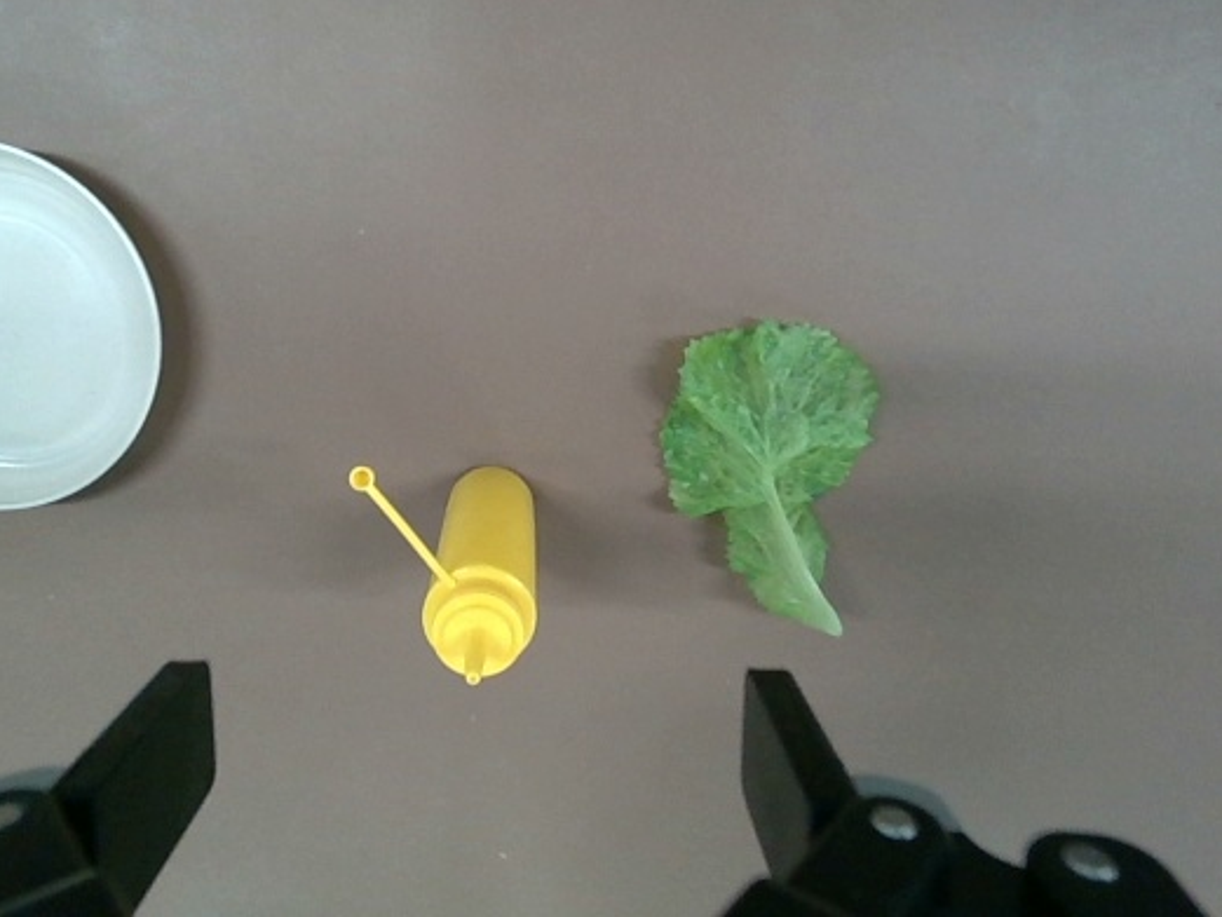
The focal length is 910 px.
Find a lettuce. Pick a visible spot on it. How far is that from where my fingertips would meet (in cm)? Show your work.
Where the fingertips would meet: pixel (485, 688), depth ≈ 16.4 cm
Lettuce: pixel (770, 411), depth ≈ 48.2 cm
Ahead = object depth - fingertip depth = 48.2 - 16.4 = 31.8 cm
Right of the fingertips ≈ 13.0 cm
Down from the fingertips ≈ -3.2 cm
Total distance = √(ahead² + right² + down²) = √(31.8² + 13.0² + (-3.2)²) = 34.5 cm
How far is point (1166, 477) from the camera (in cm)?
50.3
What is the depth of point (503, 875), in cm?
56.5
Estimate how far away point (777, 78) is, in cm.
46.6
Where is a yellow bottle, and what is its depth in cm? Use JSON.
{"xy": [479, 601], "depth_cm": 36.9}
